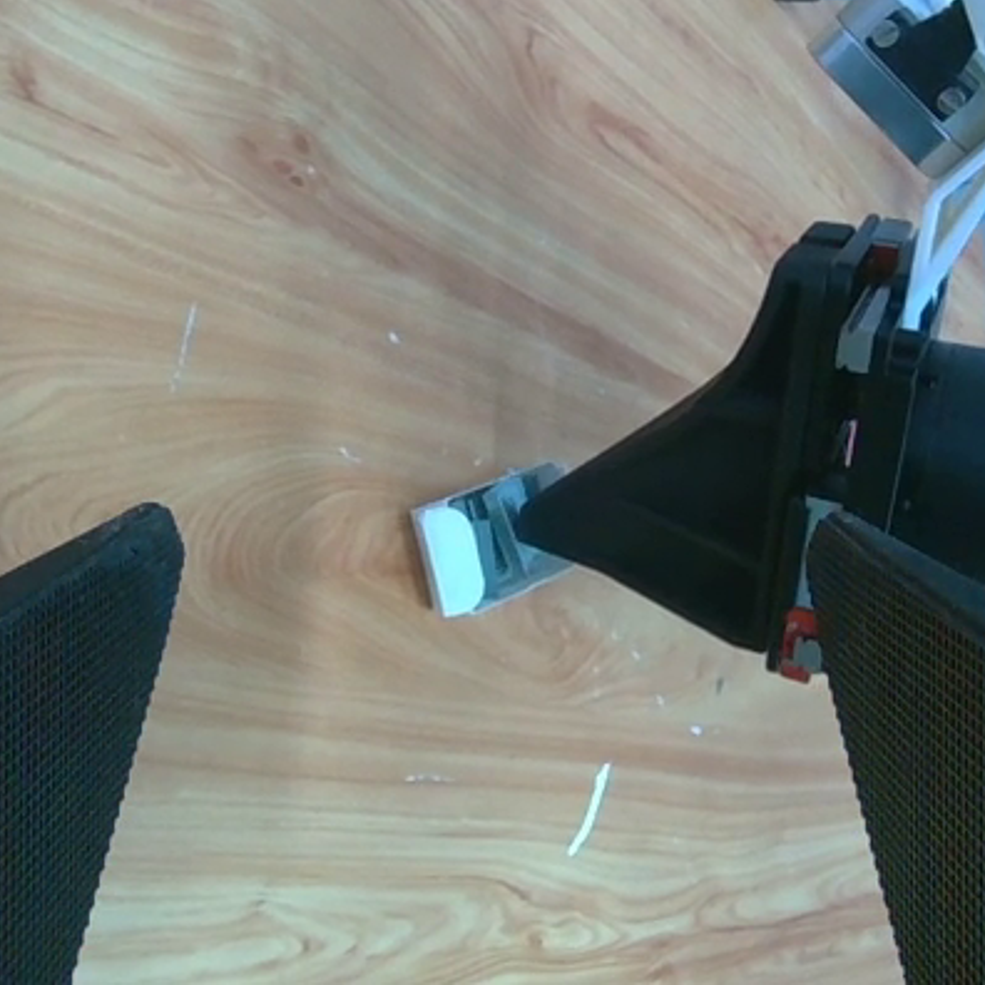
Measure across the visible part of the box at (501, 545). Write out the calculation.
Physical span ≈ 3.3 cm
Endpoints: (479, 489), (520, 593)
Span in pixels = √((520 − 479)² + (593 − 489)²) = 112 px
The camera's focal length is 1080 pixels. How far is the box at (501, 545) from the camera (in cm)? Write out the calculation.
Distance from the camera = focal length × physical span ÷ span in pixels = 1080 × 3.3 ÷ 112 = 31.8 cm
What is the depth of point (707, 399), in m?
0.262
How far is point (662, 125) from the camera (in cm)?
45.9
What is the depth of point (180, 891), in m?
0.225
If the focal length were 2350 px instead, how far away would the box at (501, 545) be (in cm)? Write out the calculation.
Distance from the camera = focal length × physical span ÷ span in pixels = 2350 × 3.3 ÷ 112 = 69.2 cm
